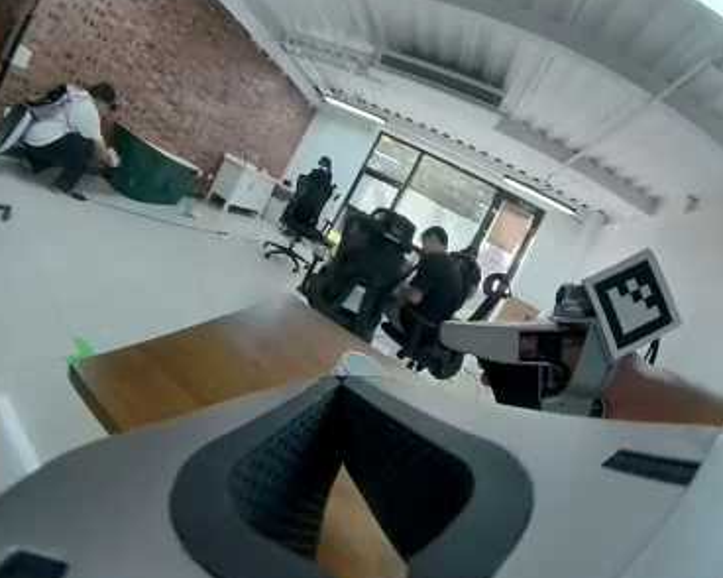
| depth at the spot at x=370, y=4 (metres) | 2.17 |
| the spot at x=248, y=38 observed depth (metres) | 2.92 |
| deeper object, the spot at x=136, y=185 vs the spot at x=431, y=264 | spot at x=136, y=185 |
| the spot at x=564, y=203 or the spot at x=521, y=73 farther away | spot at x=564, y=203 |
| measured distance the spot at x=431, y=264 to the spot at x=564, y=203 (metres) | 3.48 |
| the spot at x=464, y=38 depth value (metres) | 2.15 |
